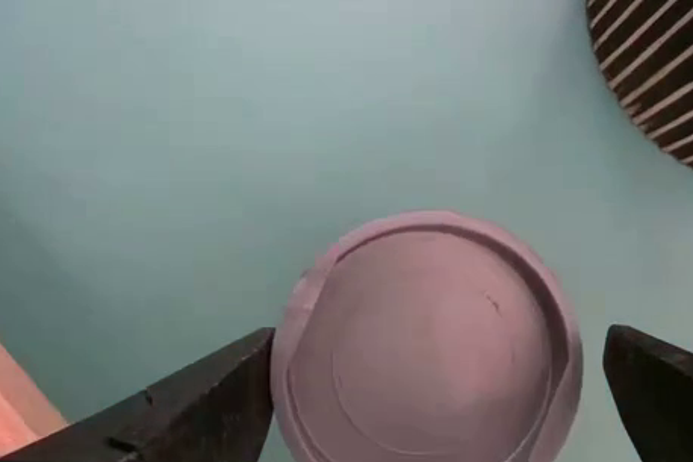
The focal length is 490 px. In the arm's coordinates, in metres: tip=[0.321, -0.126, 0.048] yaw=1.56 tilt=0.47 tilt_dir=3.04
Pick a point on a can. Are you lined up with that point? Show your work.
Can: pixel (427, 364)
Where the gripper would land: (458, 355)
Offset right in the picture ≈ -0.007 m
Offset up in the picture ≈ -0.001 m
Picture right, in the arm's axes = (cos(yaw), sin(yaw)) = (cos(1.56), sin(1.56)) = (0.011, 1.000)
Picture up, in the arm's axes = (-sin(yaw), cos(yaw)) = (-1.000, 0.011)
Move = offset right × picture right + offset up × picture up = -0.007 × (0.011, 1.000) + (-0.001) × (-1.000, 0.011) = (0.001, -0.007) m
Goal = tip + move = (0.321, -0.126) + (0.001, -0.007) = (0.322, -0.133) m
Distance to move = √(0.001² + (-0.007)²) = 0.007 m
Lined up (within 0.02 m)? 0.007 < 0.02, so yes
